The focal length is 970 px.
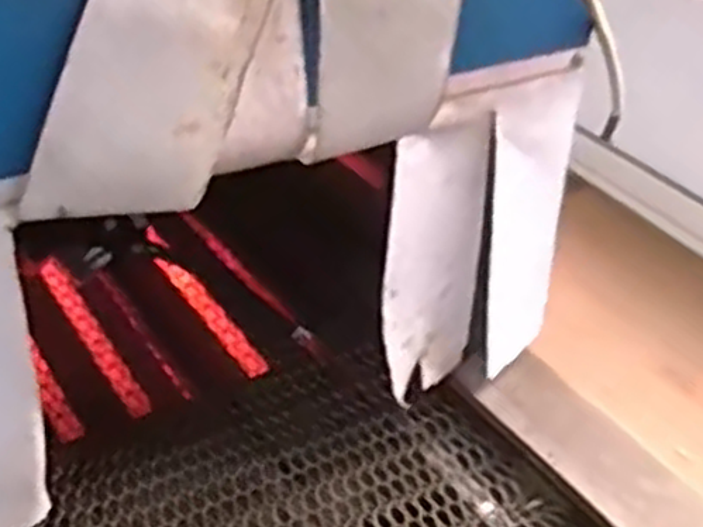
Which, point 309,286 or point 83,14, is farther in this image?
point 309,286

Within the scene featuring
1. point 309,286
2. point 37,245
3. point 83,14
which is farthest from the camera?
point 309,286

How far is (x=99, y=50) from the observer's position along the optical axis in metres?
0.43

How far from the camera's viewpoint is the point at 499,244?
25.91 inches

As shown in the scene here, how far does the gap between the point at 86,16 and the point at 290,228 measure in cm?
42.7

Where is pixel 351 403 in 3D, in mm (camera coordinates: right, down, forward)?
(0, 103, 701)

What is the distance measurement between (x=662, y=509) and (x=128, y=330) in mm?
459

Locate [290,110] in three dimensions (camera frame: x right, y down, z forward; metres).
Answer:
(-0.031, -0.076, 0.486)

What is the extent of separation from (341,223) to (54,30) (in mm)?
436

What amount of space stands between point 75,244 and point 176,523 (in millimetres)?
265

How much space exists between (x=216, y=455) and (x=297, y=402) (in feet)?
0.27

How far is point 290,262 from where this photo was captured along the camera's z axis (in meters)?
0.84

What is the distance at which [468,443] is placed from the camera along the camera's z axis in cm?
67.5

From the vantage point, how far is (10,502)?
0.54 m

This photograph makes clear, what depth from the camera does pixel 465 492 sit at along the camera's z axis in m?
0.64

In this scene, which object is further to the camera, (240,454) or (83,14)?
(240,454)

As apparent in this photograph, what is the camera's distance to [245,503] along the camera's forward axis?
61.3 centimetres

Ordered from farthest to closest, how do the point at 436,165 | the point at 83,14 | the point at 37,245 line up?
1. the point at 37,245
2. the point at 436,165
3. the point at 83,14

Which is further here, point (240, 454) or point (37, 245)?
point (37, 245)

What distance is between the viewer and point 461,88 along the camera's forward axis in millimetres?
573

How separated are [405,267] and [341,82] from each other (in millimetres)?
158

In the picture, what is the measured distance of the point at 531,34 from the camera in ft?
1.90

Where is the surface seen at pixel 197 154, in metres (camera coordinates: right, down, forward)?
(-0.071, -0.050, 0.448)
